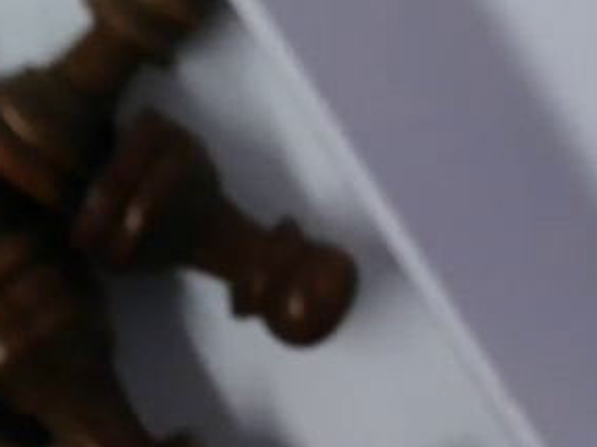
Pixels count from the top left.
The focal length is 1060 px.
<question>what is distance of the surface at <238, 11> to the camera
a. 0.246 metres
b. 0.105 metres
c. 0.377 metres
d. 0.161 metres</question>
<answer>b</answer>
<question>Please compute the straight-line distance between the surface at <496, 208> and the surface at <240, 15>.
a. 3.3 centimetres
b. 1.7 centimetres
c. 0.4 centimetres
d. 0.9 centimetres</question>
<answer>a</answer>
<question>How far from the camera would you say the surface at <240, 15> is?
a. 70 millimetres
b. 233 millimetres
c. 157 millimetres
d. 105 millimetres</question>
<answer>d</answer>
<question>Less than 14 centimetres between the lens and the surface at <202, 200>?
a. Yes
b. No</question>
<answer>a</answer>
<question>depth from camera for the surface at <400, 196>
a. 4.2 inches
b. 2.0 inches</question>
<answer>a</answer>
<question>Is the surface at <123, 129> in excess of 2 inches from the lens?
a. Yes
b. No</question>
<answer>a</answer>
